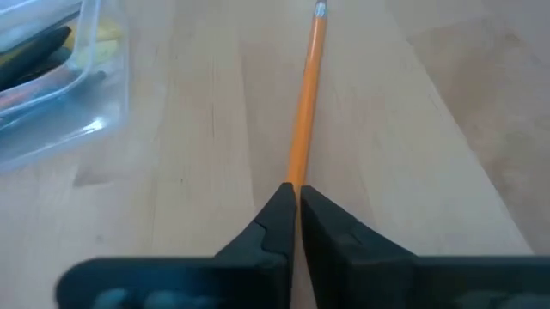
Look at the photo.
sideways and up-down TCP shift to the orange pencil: right: 0 cm; up: 4 cm
